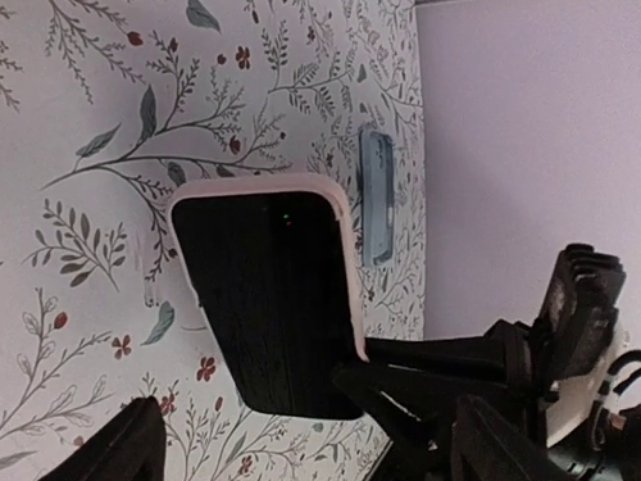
Input: How far forward, along the gripper's axis, is the phone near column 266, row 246 from the tips of the jaws (centimeters)?
Output: 8.3 cm
Input: How much lateral travel brings the tool tip in line with the phone (centimeters)?
Output: left by 1.7 cm
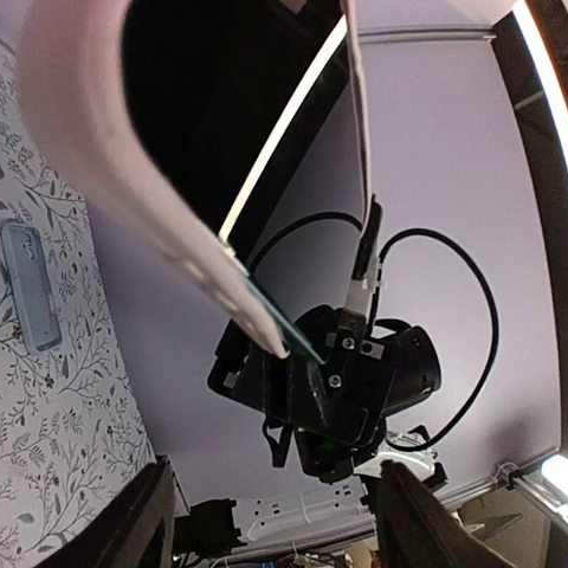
Input: How far forward, along the gripper's axis, is the phone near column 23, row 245 from the tips of the jaws (centimeters)?
Output: 30.9 cm
Input: How much lateral travel brings the tool tip in line with the phone (centimeters)?
Output: left by 28.4 cm
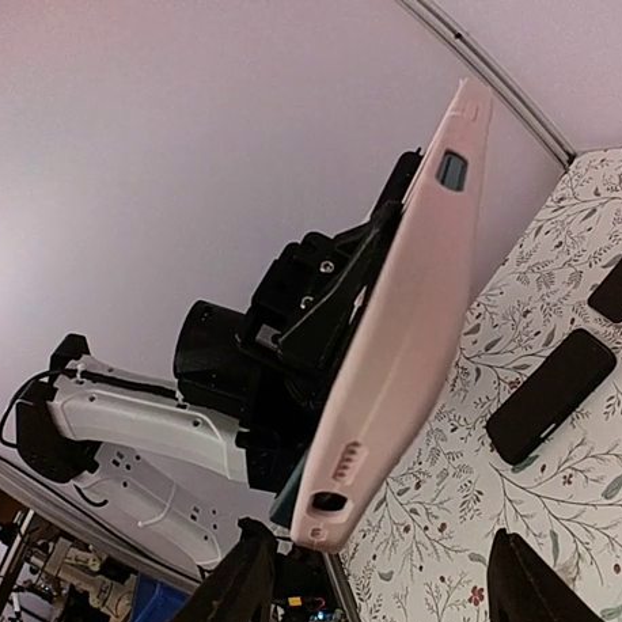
Input: How far forward, along the gripper's axis, is the phone near column 576, row 367 from the tips of the jaws (centimeters)?
Output: 30.4 cm
Input: How much lateral travel brings the tool tip in line with the phone near column 576, row 367 (centimeters)?
Output: right by 20.2 cm
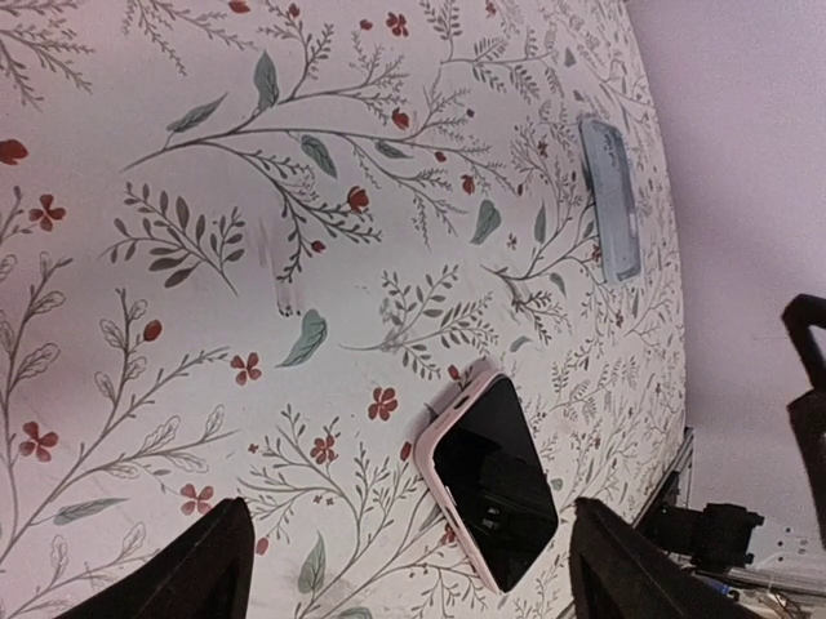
Input: How far forward, along the gripper's axis, is the pink phone case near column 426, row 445 from the tips of the jaws (centimeters)?
Output: 9.5 cm
Input: How much lateral travel brings the tool tip in line with the pink phone case (centimeters)?
Output: right by 0.8 cm
